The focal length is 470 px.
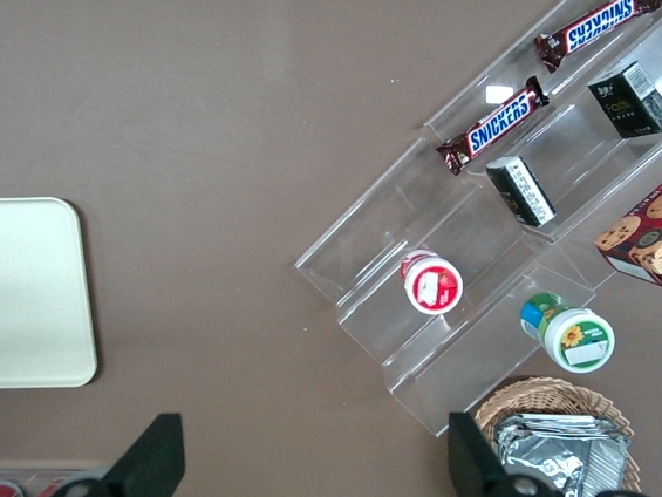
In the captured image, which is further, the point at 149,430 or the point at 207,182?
the point at 207,182

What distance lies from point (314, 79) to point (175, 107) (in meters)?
0.174

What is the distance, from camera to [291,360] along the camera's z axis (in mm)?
623

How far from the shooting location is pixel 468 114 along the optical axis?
56.4 centimetres

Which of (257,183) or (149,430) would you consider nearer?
(149,430)

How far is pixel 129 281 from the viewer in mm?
619

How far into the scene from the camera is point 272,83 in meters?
0.572

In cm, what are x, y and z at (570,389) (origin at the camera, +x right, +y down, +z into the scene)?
(30.2, 17.9, 57.7)

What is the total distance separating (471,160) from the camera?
1.649ft

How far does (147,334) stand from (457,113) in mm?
491

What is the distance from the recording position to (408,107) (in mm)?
569

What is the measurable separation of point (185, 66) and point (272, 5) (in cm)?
12.6

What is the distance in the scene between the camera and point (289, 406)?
633mm

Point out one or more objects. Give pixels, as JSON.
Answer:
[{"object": "bare tray", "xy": [19, 290]}]

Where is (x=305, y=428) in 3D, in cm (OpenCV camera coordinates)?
(-3.5, 24.8, 63.8)

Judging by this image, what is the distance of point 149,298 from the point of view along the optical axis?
62.1 cm

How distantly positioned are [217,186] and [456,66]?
0.328 metres
